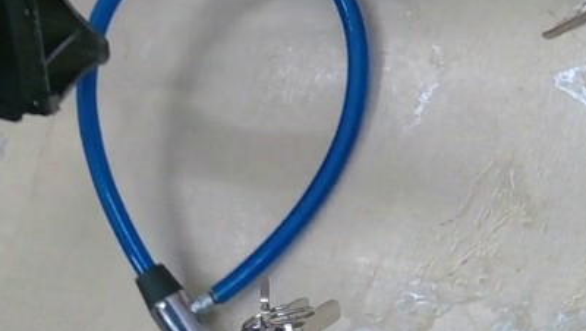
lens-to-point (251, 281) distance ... 36 centimeters
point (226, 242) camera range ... 38 centimeters
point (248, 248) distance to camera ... 38 centimeters
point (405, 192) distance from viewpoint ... 34 centimeters
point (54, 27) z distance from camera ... 33 centimeters
